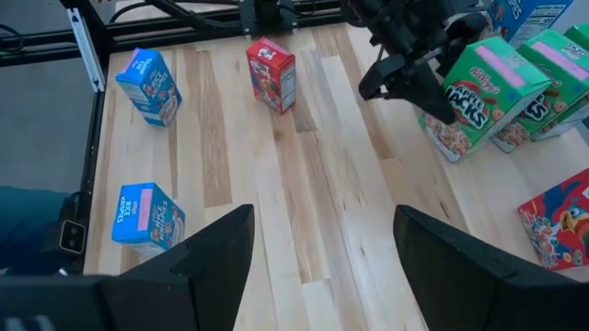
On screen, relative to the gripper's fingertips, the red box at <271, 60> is higher.
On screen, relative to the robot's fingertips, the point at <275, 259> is lower.
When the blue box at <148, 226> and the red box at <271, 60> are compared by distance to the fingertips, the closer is the blue box.
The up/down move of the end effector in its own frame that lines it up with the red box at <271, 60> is 0.050 m up.
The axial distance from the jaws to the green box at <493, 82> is 0.192 m.
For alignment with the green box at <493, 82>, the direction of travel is right.
